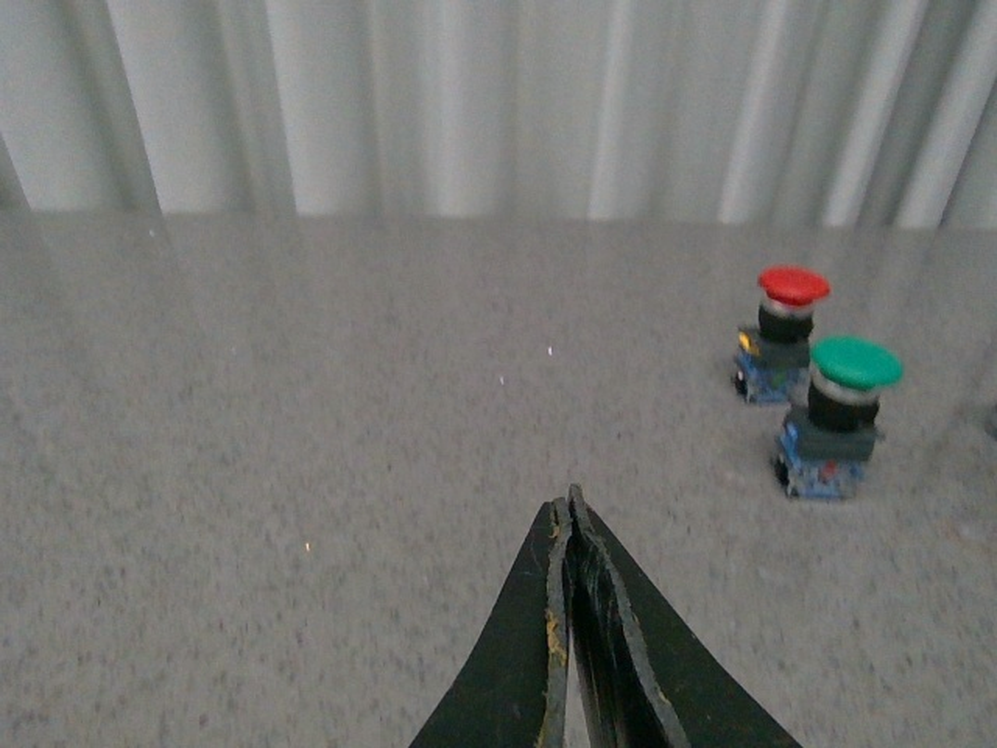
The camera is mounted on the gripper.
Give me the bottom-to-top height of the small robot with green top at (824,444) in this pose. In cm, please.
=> 7.3
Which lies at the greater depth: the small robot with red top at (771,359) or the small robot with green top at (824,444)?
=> small robot with red top
